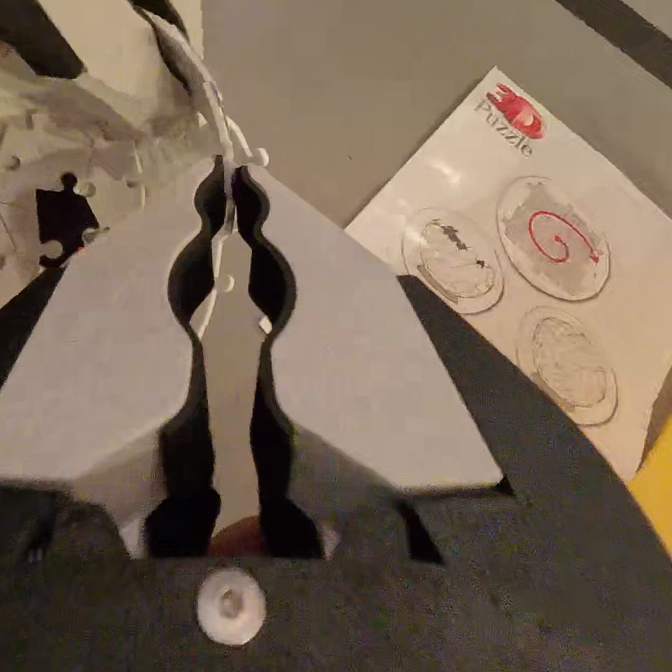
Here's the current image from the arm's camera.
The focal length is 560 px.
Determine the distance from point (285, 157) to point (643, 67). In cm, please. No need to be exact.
~28 cm

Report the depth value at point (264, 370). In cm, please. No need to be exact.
~8 cm

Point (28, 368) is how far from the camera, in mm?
~72 mm

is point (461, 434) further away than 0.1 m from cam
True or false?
False

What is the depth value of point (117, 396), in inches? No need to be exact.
~3 in

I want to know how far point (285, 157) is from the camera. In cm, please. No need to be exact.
~24 cm

